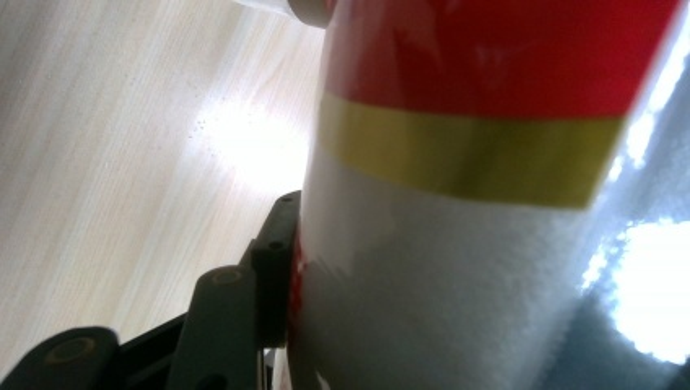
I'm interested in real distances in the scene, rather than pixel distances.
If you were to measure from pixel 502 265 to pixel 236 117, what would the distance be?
25.7 centimetres

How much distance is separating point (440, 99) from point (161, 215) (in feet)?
0.748

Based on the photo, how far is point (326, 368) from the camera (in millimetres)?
69

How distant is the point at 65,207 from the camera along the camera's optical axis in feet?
0.544

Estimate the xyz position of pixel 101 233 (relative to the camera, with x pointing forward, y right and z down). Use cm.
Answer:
(19.2, -13.2, 2.1)

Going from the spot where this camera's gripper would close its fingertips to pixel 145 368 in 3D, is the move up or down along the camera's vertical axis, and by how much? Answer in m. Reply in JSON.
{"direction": "down", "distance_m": 0.027}

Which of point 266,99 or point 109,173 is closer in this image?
point 109,173

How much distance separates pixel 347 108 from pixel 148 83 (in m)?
0.165

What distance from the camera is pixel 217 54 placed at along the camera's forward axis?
0.227 m

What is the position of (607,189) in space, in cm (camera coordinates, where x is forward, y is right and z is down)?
(5.0, 3.7, -0.1)

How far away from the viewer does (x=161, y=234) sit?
9.55 inches

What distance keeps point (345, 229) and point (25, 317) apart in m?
0.191

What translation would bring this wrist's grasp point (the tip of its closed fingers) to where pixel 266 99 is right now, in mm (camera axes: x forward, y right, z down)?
(198, -77, -90)

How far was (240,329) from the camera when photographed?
6.3cm

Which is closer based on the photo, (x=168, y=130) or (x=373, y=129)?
(x=373, y=129)

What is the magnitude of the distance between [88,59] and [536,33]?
174 millimetres

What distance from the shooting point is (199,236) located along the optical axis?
28.8 centimetres

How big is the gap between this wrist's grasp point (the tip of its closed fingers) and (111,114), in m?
0.142

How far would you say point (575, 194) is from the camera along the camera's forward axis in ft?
0.165

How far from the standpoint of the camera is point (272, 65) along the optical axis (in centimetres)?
29.9

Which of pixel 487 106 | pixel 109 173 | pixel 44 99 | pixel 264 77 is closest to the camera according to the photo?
pixel 487 106

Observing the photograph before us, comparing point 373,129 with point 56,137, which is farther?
point 56,137

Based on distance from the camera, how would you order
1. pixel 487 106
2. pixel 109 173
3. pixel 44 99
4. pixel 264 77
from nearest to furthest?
pixel 487 106 < pixel 44 99 < pixel 109 173 < pixel 264 77

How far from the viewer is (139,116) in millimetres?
186

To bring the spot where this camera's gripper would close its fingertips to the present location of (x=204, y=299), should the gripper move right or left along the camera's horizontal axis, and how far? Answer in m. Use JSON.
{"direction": "left", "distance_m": 0.036}

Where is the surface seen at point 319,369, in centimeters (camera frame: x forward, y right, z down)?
(7.0, -0.5, 3.5)

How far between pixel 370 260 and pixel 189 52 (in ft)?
0.636
